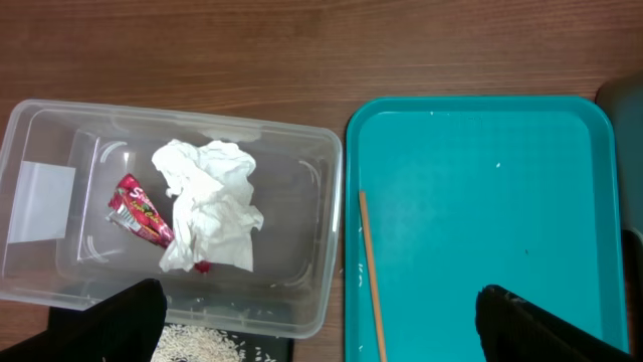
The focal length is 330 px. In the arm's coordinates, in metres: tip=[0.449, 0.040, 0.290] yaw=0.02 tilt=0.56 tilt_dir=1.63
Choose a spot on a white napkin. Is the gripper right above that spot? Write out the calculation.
White napkin: pixel (210, 205)
Going straight down, the gripper lands at: (327, 242)
Error right in the image: about -0.118 m
Error up in the image: about 0.032 m
Image right, in the arm's axes = (cos(yaw), sin(yaw)) = (cos(0.02), sin(0.02)) = (1.000, 0.020)
Image up, in the arm's axes = (-sin(yaw), cos(yaw)) = (-0.020, 1.000)
Move = error right * image right + error up * image up = -0.118 * (1.000, 0.020) + 0.032 * (-0.020, 1.000) = (-0.119, 0.030) m
New position = tip + move = (0.449, 0.040) + (-0.119, 0.030) = (0.330, 0.070) m
Distance to move = sqrt((-0.119)^2 + 0.030^2) = 0.123 m
Lined up (within 0.02 m)? 0.123 >= 0.02, so no
